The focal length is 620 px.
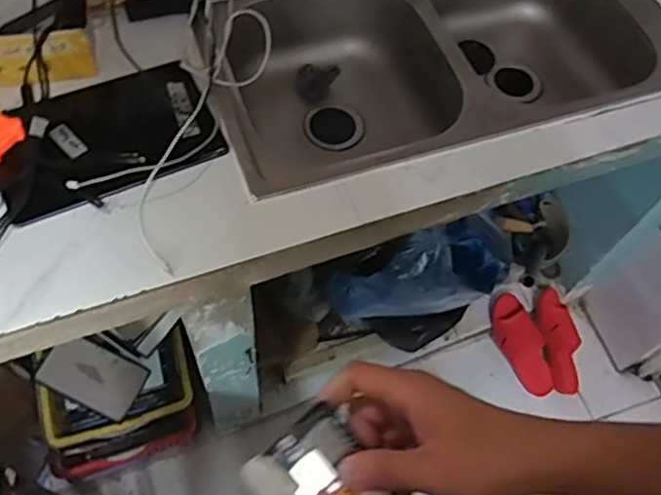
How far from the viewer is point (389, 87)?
1.072 m

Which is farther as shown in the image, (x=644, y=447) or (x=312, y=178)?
(x=312, y=178)

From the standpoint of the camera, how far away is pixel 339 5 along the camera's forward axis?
3.476 feet

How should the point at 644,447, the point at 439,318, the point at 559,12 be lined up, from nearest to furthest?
the point at 644,447, the point at 559,12, the point at 439,318

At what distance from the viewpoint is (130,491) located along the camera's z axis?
1.352 m

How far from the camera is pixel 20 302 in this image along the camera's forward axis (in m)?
0.721

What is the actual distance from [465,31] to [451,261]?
44.1 centimetres

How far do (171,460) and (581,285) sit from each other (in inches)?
39.39

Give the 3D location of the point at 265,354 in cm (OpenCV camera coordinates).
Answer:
(-13.7, 22.3, 135.6)

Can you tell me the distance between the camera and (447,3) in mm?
1177

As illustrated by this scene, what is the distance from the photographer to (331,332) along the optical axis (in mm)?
1507

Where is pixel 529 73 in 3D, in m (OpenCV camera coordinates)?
(0.371, -0.324, 1.133)

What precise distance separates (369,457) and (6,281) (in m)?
0.524

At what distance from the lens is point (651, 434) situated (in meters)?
0.366

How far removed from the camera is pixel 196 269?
2.486 feet

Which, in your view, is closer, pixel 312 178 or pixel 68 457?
pixel 312 178

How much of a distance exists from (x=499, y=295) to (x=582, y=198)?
0.334 m

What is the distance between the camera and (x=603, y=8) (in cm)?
105.3

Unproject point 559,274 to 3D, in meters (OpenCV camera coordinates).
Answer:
(0.540, 0.060, 1.484)

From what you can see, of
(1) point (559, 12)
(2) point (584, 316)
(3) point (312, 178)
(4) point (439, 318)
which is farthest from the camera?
(2) point (584, 316)

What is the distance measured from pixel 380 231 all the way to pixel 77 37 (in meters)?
0.472

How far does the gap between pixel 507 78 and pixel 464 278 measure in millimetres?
379

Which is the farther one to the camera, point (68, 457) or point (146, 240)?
point (68, 457)
